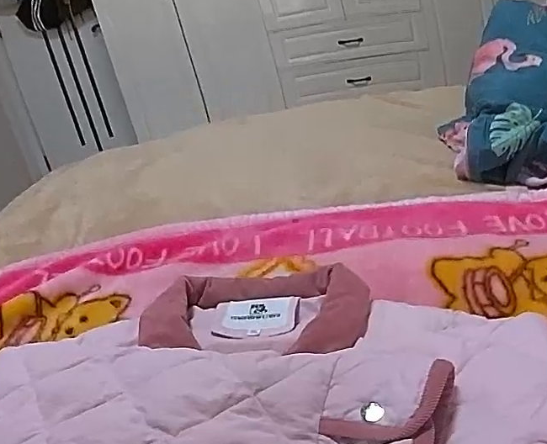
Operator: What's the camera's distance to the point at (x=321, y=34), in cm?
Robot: 249.9 centimeters
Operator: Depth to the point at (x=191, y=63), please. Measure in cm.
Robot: 255.3 centimeters
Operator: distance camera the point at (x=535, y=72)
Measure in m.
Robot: 0.845 meters
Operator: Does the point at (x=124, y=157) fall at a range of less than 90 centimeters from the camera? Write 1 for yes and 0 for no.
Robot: 0
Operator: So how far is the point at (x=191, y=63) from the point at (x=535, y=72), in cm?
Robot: 199.1 centimeters
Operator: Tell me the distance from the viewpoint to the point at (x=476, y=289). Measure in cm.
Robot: 53.3 centimeters
